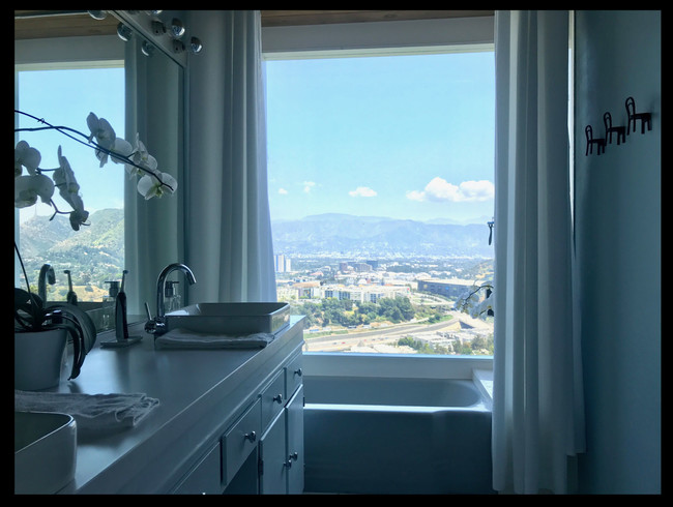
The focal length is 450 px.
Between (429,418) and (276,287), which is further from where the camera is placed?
(276,287)

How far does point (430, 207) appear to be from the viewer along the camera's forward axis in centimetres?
257

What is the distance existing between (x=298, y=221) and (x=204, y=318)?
4.00 ft

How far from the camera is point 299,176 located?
8.68 feet

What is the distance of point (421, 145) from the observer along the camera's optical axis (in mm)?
2553

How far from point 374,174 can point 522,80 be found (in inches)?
36.6

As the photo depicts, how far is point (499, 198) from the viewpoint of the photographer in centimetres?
202

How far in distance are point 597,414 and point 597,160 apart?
3.51ft

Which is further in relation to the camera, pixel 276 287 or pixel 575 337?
pixel 276 287

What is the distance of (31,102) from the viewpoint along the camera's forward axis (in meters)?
1.24

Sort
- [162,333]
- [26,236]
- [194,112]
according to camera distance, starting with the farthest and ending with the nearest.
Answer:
[194,112] > [162,333] > [26,236]

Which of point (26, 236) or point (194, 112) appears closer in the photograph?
point (26, 236)

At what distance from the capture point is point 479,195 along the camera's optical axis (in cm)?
252

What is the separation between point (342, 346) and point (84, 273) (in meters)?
1.49

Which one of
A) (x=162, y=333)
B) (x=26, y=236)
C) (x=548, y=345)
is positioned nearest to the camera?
(x=26, y=236)

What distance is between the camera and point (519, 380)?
1938 mm

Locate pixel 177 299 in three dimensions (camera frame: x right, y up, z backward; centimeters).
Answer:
(-70, -20, -197)

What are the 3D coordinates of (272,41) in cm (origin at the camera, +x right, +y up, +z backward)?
(-36, 120, -254)

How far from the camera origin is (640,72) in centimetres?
153

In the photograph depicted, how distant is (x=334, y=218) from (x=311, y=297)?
482mm

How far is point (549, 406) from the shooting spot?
1.92 m

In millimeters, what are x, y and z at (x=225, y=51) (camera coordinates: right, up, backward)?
(-563, 1025, -2273)

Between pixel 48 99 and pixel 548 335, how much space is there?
200cm
